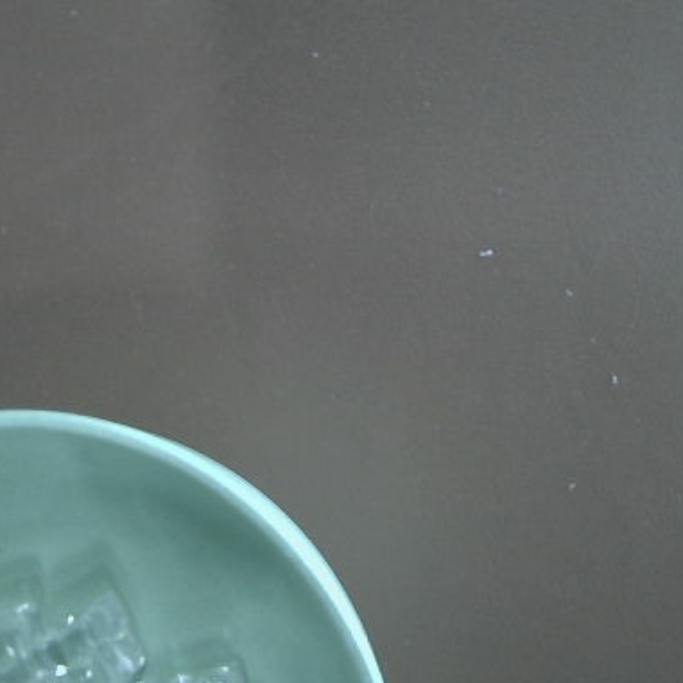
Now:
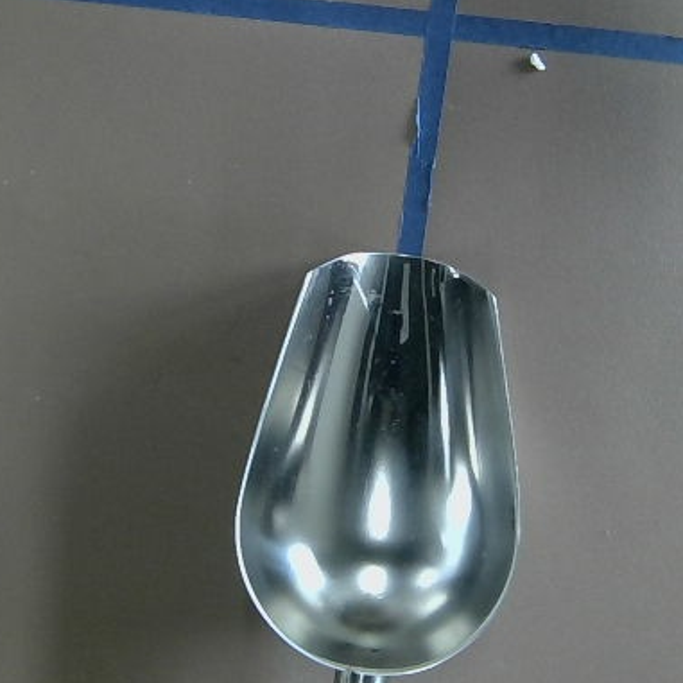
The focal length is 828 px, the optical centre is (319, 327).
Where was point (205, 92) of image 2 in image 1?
out of view
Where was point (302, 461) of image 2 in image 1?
out of view
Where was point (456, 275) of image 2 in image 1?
out of view
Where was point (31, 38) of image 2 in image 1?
out of view
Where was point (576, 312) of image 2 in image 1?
out of view
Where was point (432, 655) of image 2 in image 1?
out of view
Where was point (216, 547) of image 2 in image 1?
out of view
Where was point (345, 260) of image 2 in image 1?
out of view
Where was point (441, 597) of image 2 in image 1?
out of view
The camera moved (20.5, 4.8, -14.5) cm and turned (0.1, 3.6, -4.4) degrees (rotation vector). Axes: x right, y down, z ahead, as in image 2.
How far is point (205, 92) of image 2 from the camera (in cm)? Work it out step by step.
Match in image 1: out of view, so can't triangulate
Depth by eye ≈ 32.5 cm
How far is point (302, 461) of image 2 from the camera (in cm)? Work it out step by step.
Match in image 1: out of view, so can't triangulate
Depth by eye ≈ 29.9 cm
